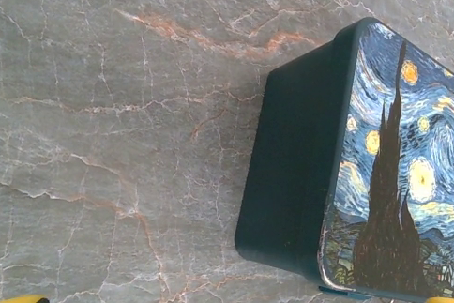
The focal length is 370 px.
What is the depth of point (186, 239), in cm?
20.2
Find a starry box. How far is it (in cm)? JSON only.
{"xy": [384, 191], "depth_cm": 17.3}
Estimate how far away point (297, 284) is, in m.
0.239
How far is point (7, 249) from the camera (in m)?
0.161
